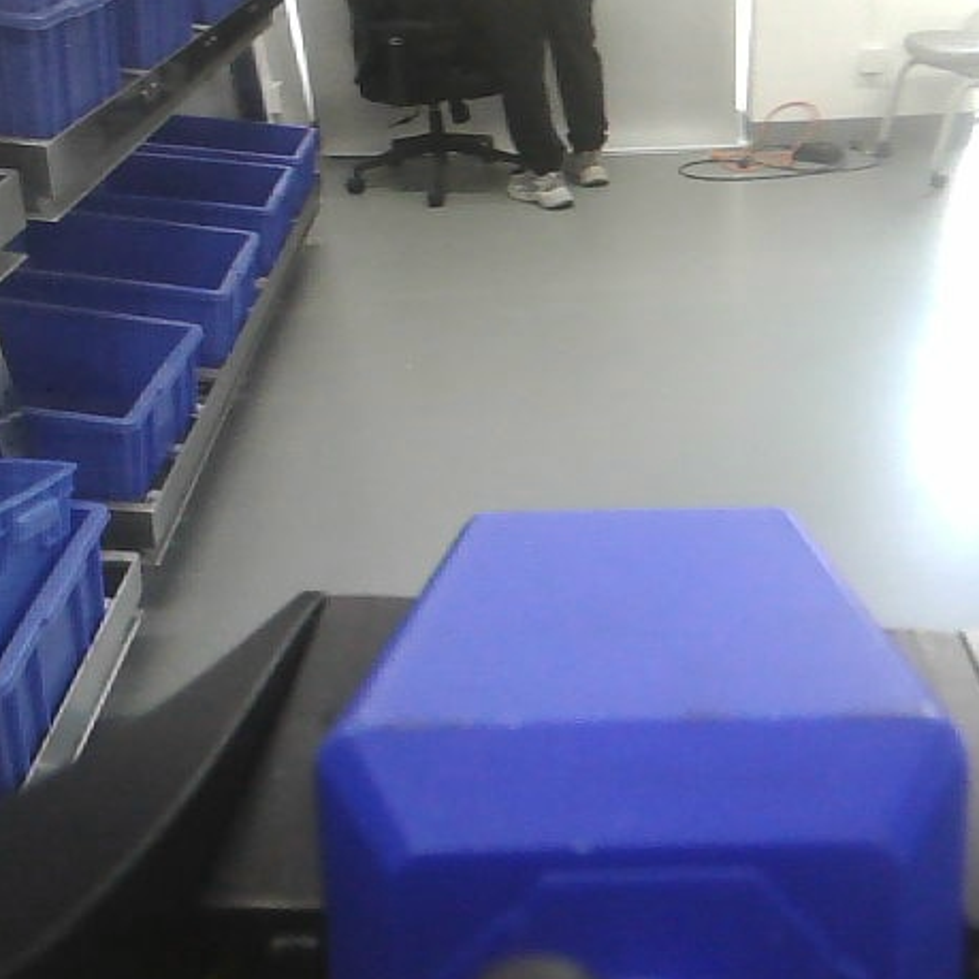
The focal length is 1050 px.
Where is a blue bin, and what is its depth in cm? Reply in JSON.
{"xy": [636, 751], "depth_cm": 7.0}
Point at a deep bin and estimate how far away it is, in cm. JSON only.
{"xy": [105, 384], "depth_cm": 177.1}
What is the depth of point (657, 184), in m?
3.634
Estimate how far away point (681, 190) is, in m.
3.556
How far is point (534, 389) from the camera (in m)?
2.337
